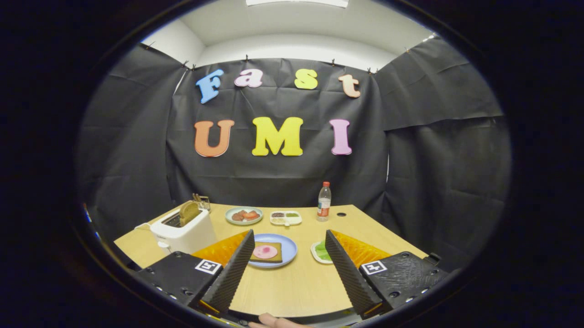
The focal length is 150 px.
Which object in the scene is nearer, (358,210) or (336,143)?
(358,210)

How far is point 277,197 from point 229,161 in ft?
1.499

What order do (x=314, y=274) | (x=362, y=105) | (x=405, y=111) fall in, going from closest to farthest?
1. (x=314, y=274)
2. (x=405, y=111)
3. (x=362, y=105)

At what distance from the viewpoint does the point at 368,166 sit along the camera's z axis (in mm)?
1081

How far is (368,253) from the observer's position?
8.6 centimetres

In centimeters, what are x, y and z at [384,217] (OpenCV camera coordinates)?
(74.6, 48.1, 100.7)

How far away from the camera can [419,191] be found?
694 millimetres

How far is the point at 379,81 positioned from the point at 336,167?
104.1cm

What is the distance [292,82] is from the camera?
3.315ft

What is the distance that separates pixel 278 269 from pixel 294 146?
89.1 centimetres

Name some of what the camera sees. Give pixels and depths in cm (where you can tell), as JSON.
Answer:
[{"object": "blue plate", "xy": [287, 248], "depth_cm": 44.5}, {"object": "white toaster", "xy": [185, 232], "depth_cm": 24.4}, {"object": "wooden table", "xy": [292, 286]}, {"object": "plastic bottle", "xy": [324, 202], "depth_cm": 70.0}, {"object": "pink round slice", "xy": [264, 252], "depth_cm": 39.7}, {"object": "leafy greens", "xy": [323, 251]}]

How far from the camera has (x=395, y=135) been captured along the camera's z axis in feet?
3.105

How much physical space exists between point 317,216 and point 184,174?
1030 mm

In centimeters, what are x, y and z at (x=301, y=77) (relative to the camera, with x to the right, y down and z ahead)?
(4.6, -86.6, 101.2)

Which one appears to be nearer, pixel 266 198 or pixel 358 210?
pixel 358 210

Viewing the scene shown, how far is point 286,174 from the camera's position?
1046 millimetres

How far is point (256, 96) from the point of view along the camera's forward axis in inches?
39.00

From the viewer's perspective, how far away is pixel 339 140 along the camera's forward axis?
1062 mm
